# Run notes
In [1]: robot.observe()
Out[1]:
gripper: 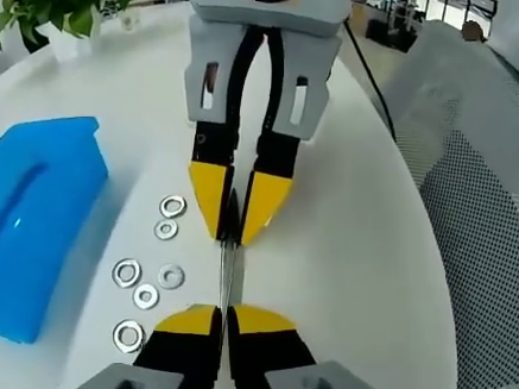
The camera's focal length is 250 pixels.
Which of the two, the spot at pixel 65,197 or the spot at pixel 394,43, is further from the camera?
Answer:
Probably the spot at pixel 394,43.
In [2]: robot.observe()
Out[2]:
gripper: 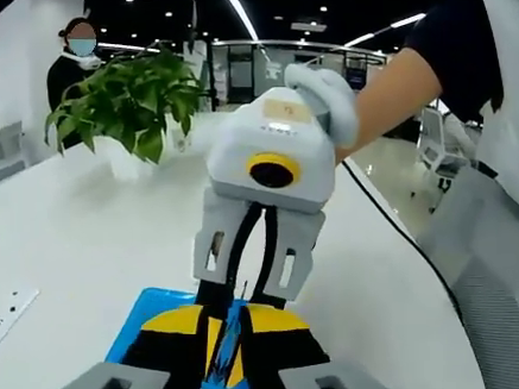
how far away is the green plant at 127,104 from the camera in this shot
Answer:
442 mm.
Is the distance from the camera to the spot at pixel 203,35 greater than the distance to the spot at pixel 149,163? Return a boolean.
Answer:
true
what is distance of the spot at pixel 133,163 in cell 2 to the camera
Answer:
The depth is 555 mm.
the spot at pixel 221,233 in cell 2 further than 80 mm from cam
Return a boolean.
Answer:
true
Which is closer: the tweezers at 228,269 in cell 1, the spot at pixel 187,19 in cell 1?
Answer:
The tweezers at 228,269 in cell 1 is closest.
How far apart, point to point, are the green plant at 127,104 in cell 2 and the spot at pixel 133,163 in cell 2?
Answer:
Approximately 164 mm.
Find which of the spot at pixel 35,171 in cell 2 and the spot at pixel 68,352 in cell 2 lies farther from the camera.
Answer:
The spot at pixel 35,171 in cell 2, by depth.
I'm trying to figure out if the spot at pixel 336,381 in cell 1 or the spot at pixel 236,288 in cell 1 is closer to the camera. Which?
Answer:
The spot at pixel 336,381 in cell 1, by the look of it.
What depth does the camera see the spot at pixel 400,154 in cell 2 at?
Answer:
Estimated at 4104 mm.
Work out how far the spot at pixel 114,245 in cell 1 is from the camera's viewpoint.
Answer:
I'd say 143 mm.
